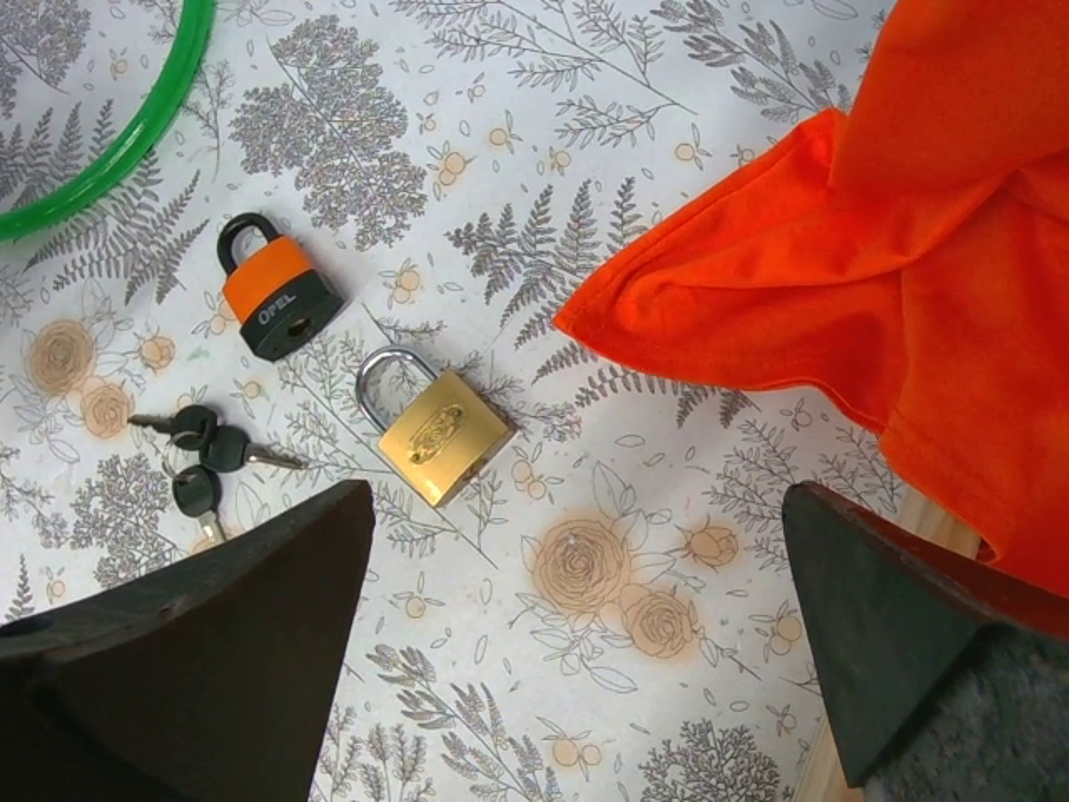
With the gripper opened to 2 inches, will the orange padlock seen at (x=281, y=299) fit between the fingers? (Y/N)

Y

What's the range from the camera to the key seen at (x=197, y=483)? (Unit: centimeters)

34.1 centimeters or so.

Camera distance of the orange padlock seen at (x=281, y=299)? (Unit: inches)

About 12.7 inches from the camera.

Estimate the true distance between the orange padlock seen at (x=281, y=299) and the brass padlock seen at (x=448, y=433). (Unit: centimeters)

~9.9 centimeters

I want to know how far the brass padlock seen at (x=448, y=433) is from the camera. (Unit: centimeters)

Maybe 31.0 centimeters.

